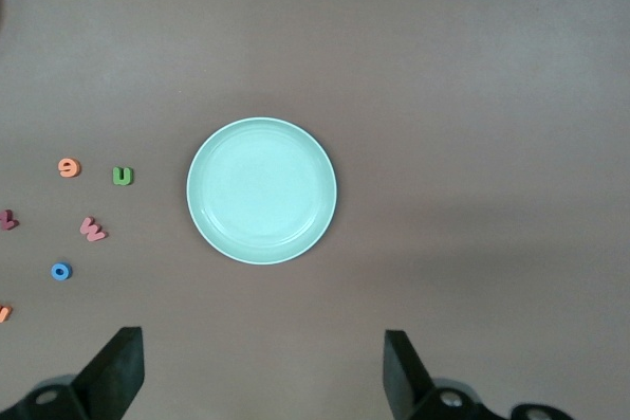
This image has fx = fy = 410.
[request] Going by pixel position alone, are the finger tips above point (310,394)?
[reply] Yes.
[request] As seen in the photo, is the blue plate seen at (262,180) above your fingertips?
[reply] Yes.
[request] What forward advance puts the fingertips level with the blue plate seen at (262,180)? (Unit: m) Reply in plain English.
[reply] Close to 0.404 meters.
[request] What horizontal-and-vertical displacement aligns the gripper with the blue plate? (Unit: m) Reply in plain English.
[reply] About 0.029 meters to the left and 0.026 meters up.
